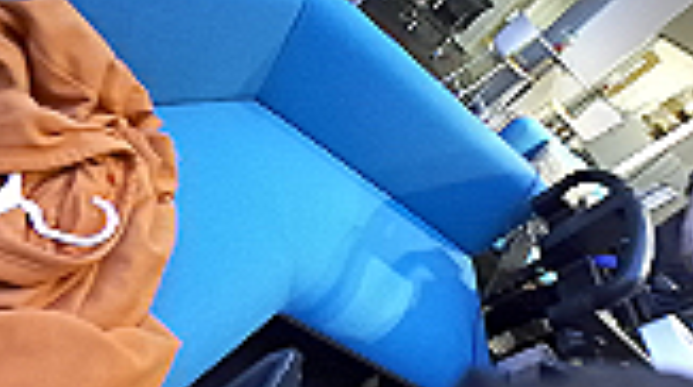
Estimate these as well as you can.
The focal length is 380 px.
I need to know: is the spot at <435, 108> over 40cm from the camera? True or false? True.
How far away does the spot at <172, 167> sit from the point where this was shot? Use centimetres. 62.0cm.
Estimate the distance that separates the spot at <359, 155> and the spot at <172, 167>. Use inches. 19.3in.
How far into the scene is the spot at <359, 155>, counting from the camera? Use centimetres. 99.0cm.
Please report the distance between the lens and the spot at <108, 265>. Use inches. 17.5in.
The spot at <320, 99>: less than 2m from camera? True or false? True.
